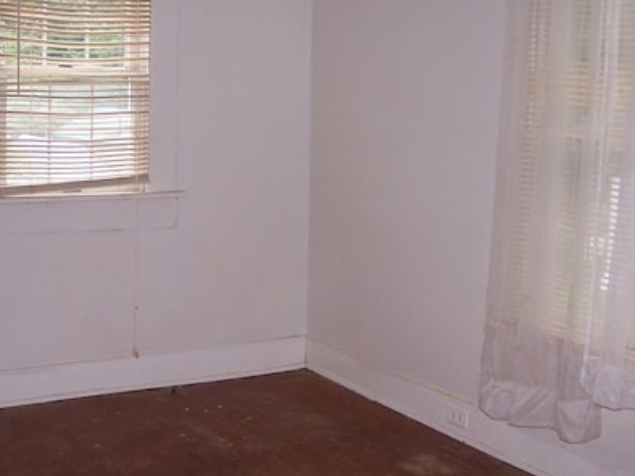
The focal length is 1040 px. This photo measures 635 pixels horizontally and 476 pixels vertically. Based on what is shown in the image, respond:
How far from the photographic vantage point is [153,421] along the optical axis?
471 cm

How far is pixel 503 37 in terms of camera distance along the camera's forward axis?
420 cm

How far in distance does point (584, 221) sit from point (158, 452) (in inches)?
77.7

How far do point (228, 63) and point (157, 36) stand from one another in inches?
16.5

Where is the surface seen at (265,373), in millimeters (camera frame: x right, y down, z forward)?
(-276, 710, 5471)

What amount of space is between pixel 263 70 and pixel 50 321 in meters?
1.65

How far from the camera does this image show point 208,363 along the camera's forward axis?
17.4 ft

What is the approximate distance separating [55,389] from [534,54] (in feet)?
8.78

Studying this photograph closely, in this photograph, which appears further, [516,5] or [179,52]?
[179,52]

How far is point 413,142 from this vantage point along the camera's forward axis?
477 centimetres

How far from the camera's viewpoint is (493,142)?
4.33 m

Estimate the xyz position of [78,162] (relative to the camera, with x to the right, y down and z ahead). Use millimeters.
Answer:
(-1115, -352, 4789)

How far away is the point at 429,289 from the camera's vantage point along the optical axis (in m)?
4.74

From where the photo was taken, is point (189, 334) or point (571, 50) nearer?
point (571, 50)

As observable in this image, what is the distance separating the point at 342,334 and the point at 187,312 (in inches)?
31.5

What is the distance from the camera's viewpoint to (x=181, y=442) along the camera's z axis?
448 centimetres

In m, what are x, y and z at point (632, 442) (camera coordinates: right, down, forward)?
(1.15, 0.74, 3.87)

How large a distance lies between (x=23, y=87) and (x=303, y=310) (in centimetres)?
192

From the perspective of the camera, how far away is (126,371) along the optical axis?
509 centimetres

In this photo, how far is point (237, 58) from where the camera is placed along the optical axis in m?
5.20
